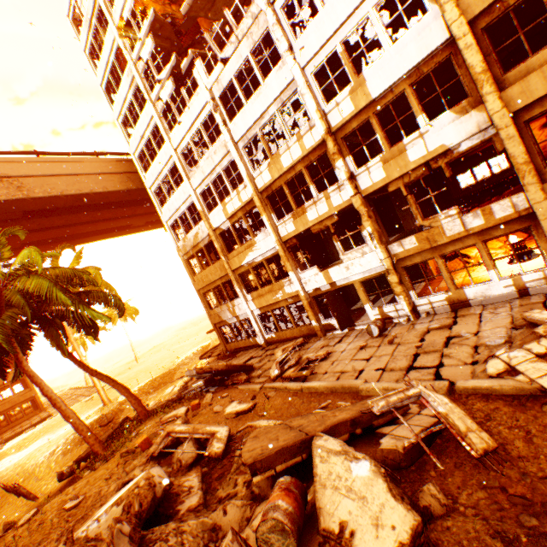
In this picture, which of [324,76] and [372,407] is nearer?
[372,407]

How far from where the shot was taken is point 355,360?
10523mm

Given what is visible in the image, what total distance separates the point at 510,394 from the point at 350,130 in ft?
33.4

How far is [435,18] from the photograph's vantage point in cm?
862

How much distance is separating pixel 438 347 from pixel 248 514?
703 cm

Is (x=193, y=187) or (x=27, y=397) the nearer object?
(x=193, y=187)

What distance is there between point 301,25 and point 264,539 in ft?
60.1

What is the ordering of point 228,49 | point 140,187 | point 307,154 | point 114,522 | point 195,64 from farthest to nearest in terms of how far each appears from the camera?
point 140,187
point 195,64
point 228,49
point 307,154
point 114,522

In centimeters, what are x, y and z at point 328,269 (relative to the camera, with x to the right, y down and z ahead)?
(277, -19, 1373)

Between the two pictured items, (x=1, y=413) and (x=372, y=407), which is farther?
(x=1, y=413)

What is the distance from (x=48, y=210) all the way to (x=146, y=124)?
11.5m

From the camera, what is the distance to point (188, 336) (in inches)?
2386

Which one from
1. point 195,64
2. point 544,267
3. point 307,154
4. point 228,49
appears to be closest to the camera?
point 544,267

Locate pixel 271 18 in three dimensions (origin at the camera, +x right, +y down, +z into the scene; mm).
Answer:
(-90, -10764, 11539)

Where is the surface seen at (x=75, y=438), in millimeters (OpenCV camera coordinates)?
(-14503, 12059, 20047)

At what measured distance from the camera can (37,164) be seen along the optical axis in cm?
1975

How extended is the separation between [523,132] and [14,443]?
39730 mm

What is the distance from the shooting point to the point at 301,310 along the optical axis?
23.9 metres

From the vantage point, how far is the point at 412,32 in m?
9.06

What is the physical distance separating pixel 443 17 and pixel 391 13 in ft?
13.1

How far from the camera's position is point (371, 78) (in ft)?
33.1

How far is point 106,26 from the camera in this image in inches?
828

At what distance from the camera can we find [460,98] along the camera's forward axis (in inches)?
638
